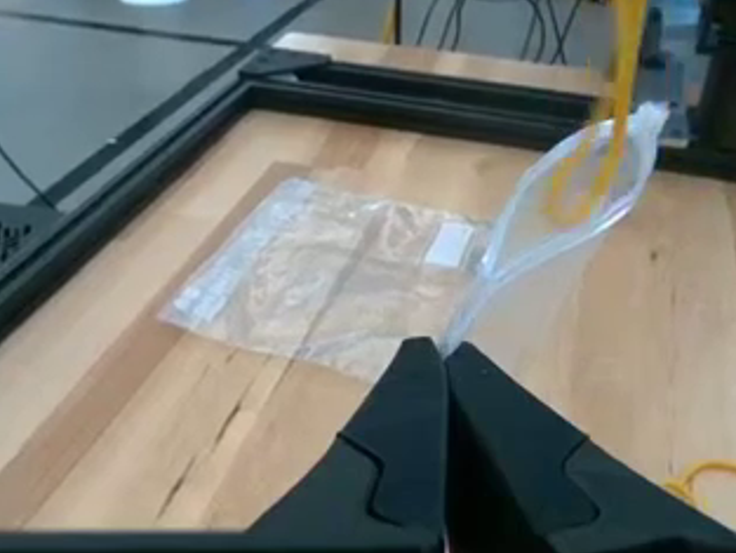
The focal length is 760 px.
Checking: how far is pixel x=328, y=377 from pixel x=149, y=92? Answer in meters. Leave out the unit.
2.232
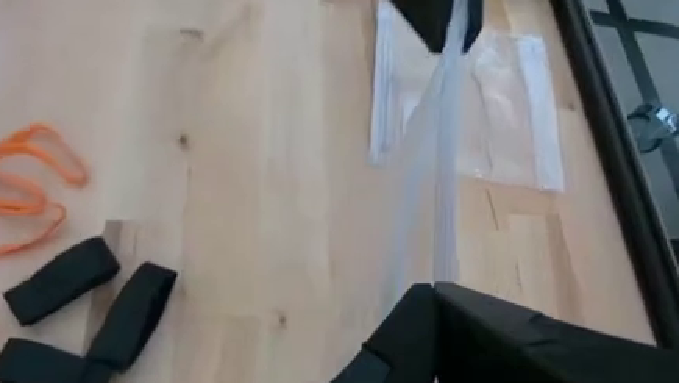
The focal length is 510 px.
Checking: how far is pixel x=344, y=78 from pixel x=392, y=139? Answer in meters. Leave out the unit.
0.062
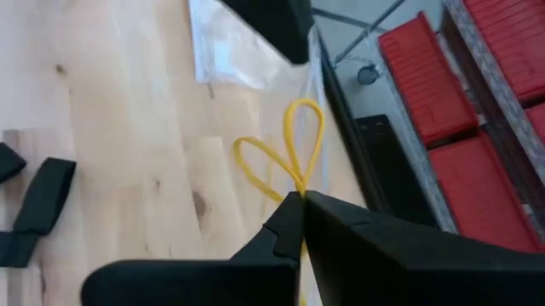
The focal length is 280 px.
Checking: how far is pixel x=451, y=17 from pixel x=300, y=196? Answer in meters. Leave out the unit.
1.225
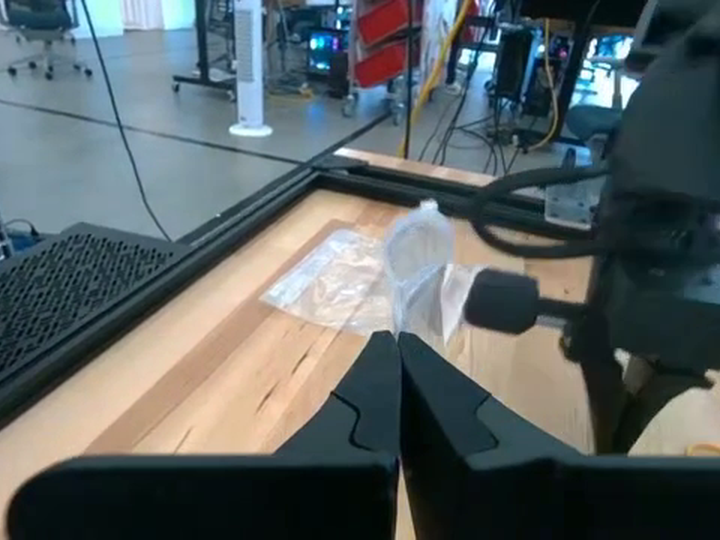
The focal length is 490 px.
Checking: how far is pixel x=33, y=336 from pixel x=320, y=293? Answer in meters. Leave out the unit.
0.378
